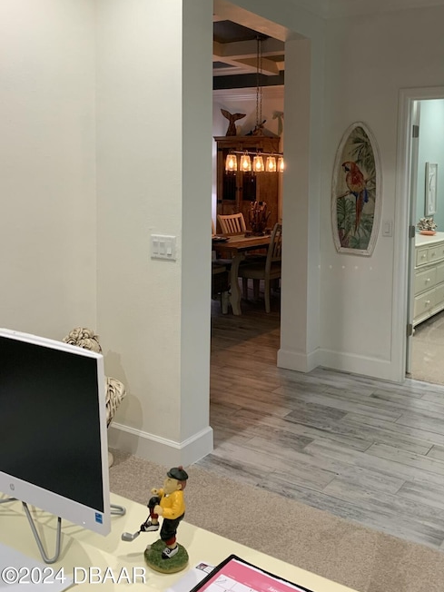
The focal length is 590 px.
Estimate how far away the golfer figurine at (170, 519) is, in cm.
127.8
